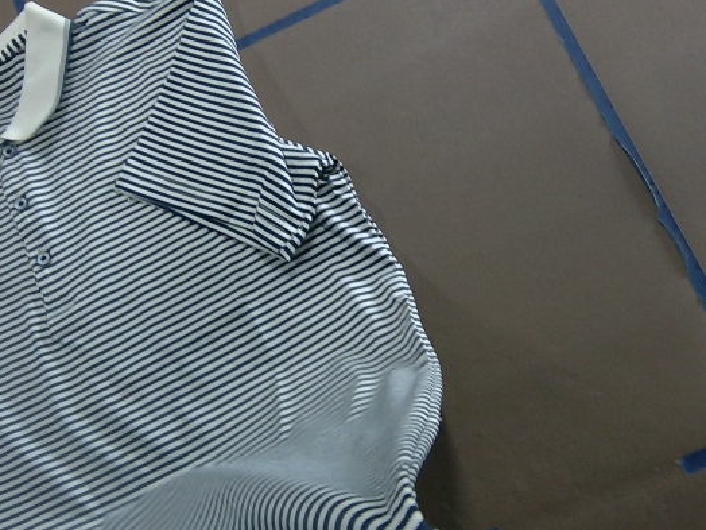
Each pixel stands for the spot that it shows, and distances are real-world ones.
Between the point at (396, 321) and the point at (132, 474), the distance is 21.2 cm.
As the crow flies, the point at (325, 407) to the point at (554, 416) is 14.7 cm.
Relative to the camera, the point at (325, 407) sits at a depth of 41.5 cm.
